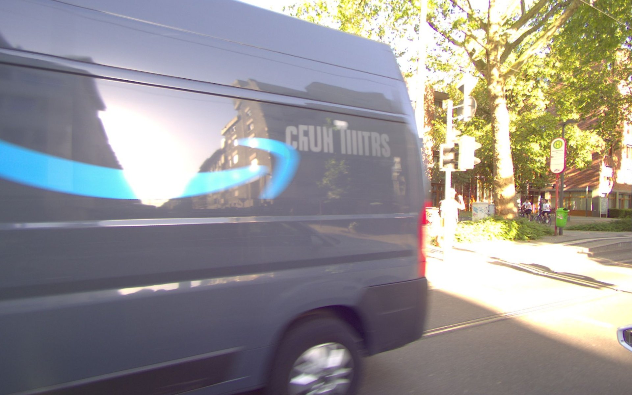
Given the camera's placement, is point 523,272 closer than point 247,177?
No

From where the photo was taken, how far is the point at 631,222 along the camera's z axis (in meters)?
16.7

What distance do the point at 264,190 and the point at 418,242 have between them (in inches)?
50.4

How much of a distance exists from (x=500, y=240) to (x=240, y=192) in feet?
38.2

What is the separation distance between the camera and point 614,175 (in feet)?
135

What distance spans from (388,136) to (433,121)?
0.52m

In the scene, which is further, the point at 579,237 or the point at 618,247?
the point at 579,237

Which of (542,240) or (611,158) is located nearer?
(542,240)

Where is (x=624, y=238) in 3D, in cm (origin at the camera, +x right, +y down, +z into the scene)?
(1070, 129, 1133)

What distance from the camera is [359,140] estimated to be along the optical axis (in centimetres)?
224

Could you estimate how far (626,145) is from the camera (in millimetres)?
42994

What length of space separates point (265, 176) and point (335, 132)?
20.4 inches

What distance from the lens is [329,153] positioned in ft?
6.87

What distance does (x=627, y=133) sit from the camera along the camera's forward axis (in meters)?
43.0

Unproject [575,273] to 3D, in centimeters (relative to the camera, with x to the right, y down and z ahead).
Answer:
(553, 153, 698)

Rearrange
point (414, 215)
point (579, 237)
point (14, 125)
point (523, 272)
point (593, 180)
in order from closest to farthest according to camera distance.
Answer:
point (14, 125), point (414, 215), point (523, 272), point (579, 237), point (593, 180)

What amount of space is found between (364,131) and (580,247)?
11042 millimetres

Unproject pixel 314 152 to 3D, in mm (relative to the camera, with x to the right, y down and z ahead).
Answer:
(-24, -285, 2019)

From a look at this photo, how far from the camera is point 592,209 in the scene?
38.9m

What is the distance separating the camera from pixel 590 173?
129ft

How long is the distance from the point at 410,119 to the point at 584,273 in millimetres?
7210

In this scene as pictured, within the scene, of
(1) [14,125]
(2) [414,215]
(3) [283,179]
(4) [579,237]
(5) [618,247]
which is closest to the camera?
(1) [14,125]

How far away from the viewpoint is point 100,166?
1528mm
